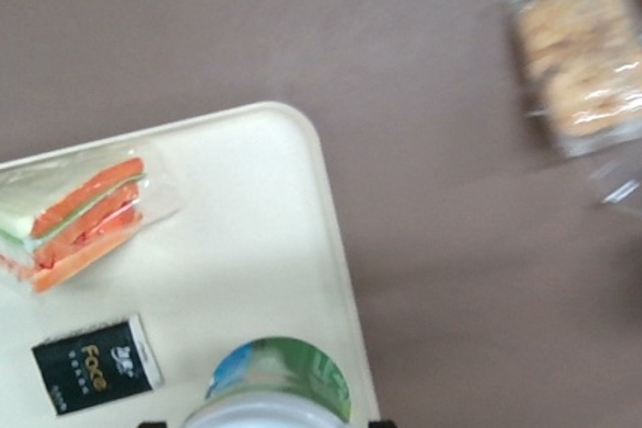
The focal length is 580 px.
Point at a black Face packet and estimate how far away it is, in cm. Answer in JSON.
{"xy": [106, 363], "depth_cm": 40.2}
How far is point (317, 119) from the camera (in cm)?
40.3
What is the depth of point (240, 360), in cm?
18.0
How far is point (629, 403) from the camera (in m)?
0.437
